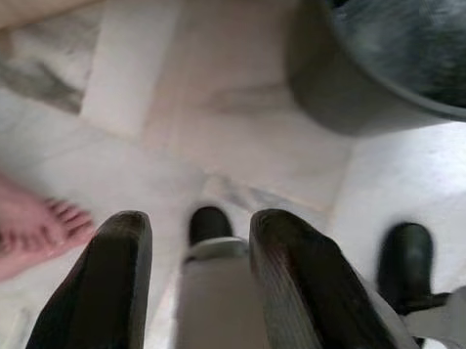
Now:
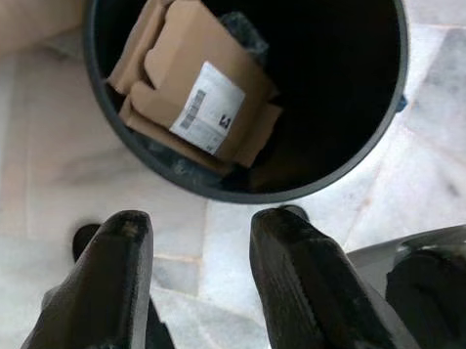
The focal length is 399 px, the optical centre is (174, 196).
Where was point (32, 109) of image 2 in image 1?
[194, 34]
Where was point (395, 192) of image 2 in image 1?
out of view
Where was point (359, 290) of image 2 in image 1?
on the gripper
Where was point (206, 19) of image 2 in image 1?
out of view
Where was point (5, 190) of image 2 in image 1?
[155, 106]
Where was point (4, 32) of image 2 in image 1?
out of view
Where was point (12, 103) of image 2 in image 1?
[176, 25]
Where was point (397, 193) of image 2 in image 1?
out of view
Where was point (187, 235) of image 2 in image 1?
[322, 183]
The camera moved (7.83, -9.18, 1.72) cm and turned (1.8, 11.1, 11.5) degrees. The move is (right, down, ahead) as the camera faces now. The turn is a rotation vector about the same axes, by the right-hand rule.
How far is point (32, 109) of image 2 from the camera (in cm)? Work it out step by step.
In image 1: (194, 34)
Lens distortion: small
With the camera's turn undone = (194, 34) rotated by (-1.8, -11.1, -11.5) degrees = (85, 53)
Disparity in y = 53 - 109 = -56 px
Pixels from centre = 53 - 196 = -143 px
Depth = (focal length * move down - pixels from centre * move ahead) / disparity = (399 * (-9.18) - (-143) * 1.72) / (-56) = (-3662.82 - (-245.96)) / (-56) = -3416.86 / (-56) = 61.0 cm
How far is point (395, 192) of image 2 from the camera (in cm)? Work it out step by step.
In image 1: out of view, so can't triangulate
Depth by eye ~ 65.4 cm
